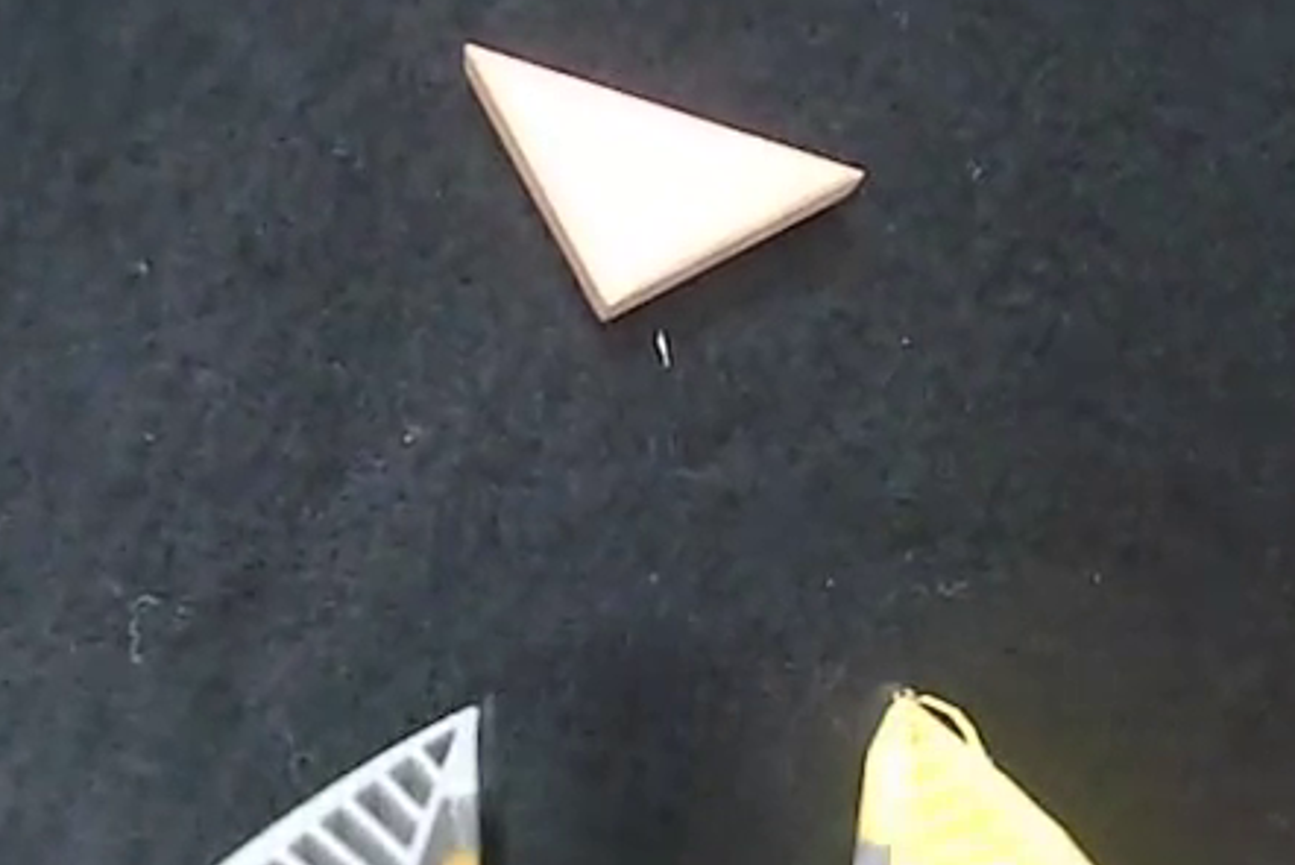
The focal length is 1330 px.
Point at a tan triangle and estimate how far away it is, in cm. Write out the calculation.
Position in the image: (654, 171)
Edges: (598, 315), (666, 106)
Size in the image = sqrt((666 - 598)^2 + (315 - 106)^2) = 220 px
True size ≈ 2.7 cm
Distance = focal length * true size / size in the image = 1330 * 2.7 / 220 = 16.3 cm
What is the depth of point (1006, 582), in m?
0.163
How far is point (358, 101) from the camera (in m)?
0.165
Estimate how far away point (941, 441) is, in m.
0.164
